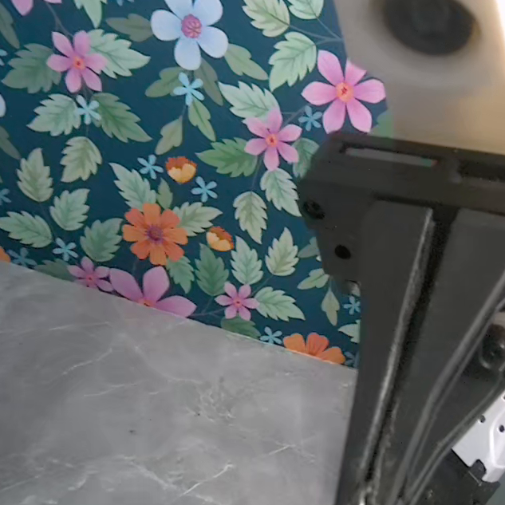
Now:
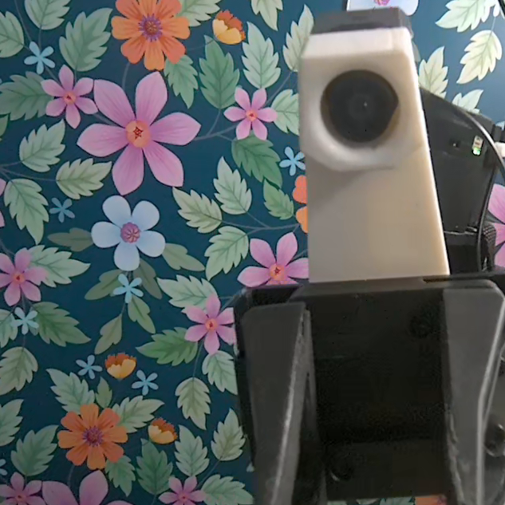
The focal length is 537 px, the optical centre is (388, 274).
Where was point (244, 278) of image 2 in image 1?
[309, 94]
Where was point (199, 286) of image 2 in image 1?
[261, 96]
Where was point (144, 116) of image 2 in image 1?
out of view
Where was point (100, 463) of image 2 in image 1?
[161, 259]
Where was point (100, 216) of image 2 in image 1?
[160, 3]
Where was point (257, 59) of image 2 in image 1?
out of view
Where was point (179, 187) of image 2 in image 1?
out of view
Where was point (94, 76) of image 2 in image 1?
out of view
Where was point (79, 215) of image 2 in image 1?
out of view
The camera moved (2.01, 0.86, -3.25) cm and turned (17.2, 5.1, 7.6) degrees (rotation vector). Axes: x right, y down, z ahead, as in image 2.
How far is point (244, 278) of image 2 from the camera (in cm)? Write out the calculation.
Match in image 1: (309, 94)
Lens distortion: small, but non-square pixels can throw off triangulation
Depth ≈ 71.7 cm
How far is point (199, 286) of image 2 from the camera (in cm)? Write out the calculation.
Match in image 1: (261, 96)
Lens distortion: small, but non-square pixels can throw off triangulation
Depth ≈ 71.3 cm
